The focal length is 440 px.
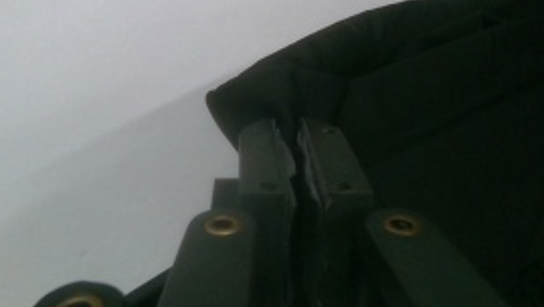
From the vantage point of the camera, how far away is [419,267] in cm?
6.4

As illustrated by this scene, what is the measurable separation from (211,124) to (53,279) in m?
0.100

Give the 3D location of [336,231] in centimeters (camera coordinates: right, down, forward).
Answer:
(1.1, 1.4, 8.0)

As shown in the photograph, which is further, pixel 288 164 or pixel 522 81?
pixel 522 81

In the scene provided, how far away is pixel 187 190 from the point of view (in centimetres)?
19.5

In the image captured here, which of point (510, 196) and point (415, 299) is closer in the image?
point (415, 299)

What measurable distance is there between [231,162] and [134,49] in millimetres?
90

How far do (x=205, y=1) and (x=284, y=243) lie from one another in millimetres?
234

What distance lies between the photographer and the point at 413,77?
0.191 meters

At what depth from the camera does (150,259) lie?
173 mm

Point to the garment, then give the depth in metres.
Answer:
[464,99], 0.205 metres

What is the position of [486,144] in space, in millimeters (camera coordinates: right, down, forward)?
(98, -4, 207)

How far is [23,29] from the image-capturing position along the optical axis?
227 mm

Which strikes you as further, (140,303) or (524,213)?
(524,213)

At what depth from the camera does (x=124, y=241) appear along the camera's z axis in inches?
6.85

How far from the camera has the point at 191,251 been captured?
0.214 ft

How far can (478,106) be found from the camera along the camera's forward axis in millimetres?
209

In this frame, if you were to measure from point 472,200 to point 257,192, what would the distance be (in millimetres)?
146
